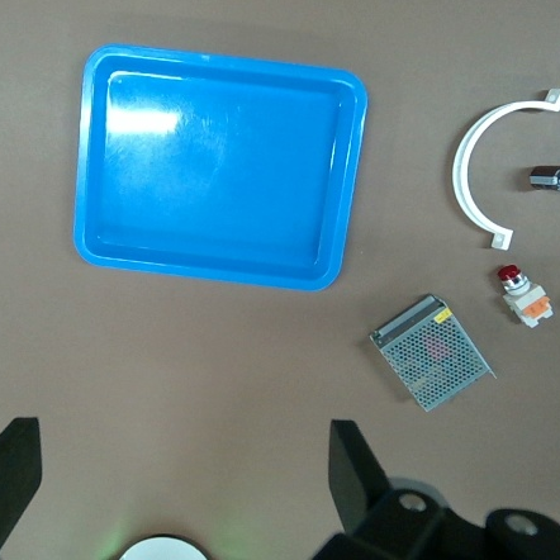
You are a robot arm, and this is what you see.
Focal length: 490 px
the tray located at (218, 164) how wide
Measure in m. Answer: That'd be about 0.332 m.
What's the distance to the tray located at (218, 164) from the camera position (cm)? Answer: 61.6 cm from the camera.
